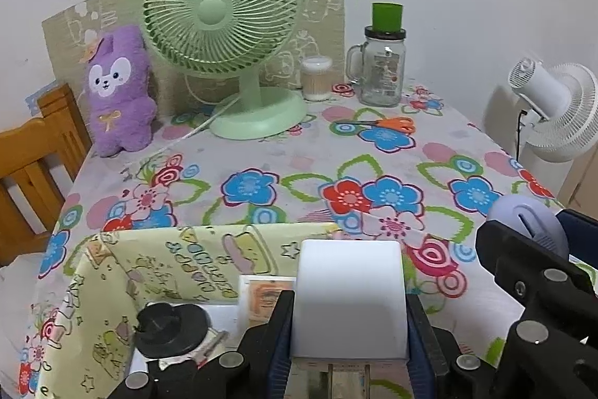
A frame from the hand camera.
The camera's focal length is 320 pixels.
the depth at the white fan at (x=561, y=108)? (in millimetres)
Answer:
627 mm
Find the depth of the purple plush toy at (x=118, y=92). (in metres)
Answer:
0.394 m
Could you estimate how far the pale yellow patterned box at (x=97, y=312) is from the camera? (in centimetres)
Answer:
17.9 cm
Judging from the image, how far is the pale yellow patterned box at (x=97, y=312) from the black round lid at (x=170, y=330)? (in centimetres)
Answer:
6.3 cm
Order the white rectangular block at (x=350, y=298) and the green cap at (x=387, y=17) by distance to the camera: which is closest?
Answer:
the white rectangular block
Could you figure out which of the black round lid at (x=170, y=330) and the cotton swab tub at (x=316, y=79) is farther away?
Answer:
the cotton swab tub
